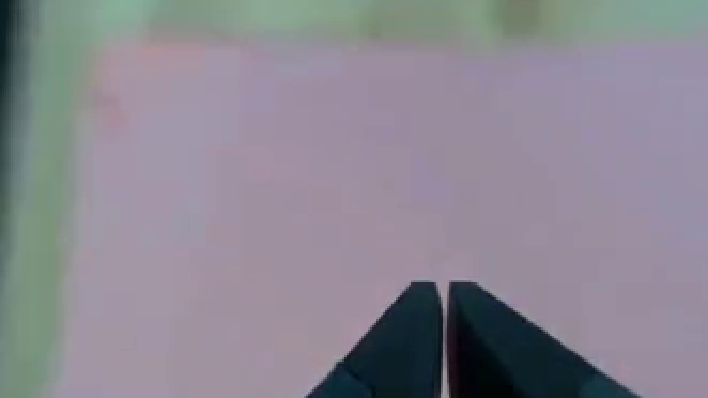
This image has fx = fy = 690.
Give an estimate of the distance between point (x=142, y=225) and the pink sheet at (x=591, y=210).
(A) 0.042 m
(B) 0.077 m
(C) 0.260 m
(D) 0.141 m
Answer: (D)
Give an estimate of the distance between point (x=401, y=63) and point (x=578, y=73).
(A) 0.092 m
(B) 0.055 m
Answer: (B)
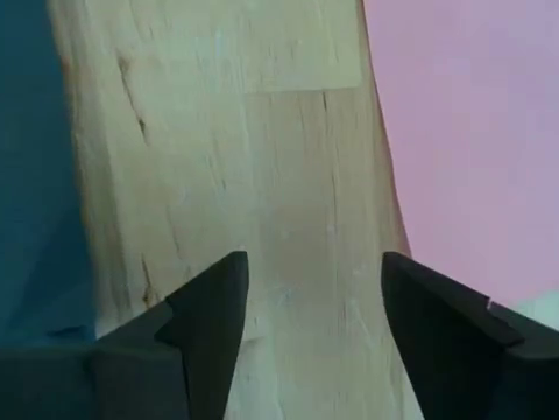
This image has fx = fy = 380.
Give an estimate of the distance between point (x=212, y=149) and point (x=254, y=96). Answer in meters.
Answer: 0.022 m
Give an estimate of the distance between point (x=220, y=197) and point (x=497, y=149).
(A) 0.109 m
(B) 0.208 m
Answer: (A)
